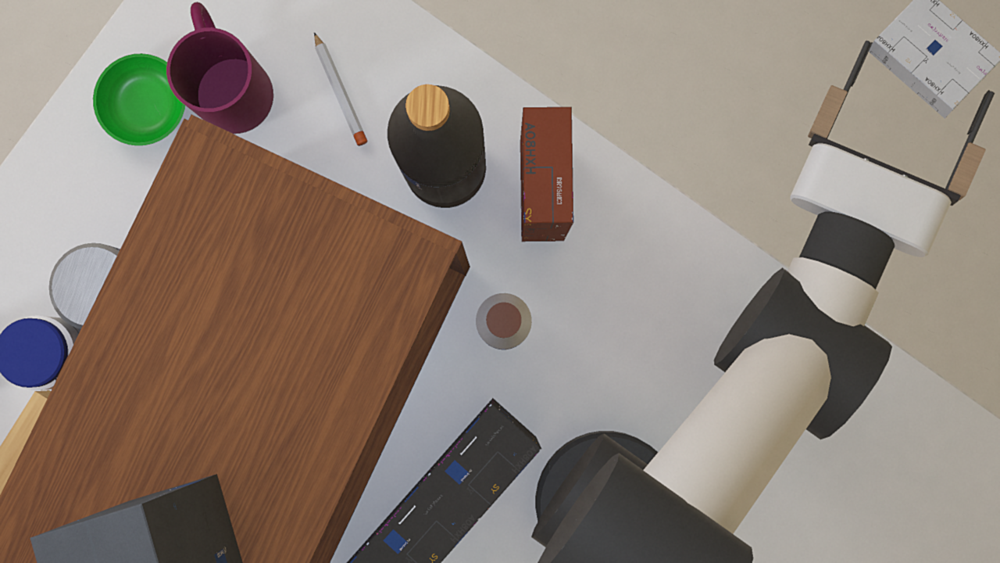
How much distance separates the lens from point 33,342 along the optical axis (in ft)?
3.633

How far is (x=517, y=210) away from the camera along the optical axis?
123.9 centimetres

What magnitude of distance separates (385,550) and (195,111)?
1.328ft

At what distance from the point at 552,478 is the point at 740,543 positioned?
334 mm

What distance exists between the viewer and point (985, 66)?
1110 mm

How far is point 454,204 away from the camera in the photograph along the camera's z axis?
1.220 meters

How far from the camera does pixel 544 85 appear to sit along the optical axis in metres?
2.162

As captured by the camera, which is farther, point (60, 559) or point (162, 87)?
point (162, 87)

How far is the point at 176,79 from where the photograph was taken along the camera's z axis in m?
1.156

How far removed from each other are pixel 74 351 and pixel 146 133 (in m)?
0.328

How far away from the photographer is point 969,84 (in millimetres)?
1110

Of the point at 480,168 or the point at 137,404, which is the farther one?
the point at 480,168

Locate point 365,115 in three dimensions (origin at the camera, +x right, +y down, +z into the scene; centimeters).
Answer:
(-12.5, -15.4, 124.4)

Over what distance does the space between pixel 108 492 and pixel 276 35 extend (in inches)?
18.95

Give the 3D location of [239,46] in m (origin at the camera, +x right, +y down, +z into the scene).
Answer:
(-0.226, -0.203, 1.163)

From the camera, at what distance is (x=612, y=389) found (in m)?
1.229

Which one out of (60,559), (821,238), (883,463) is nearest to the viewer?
(60,559)
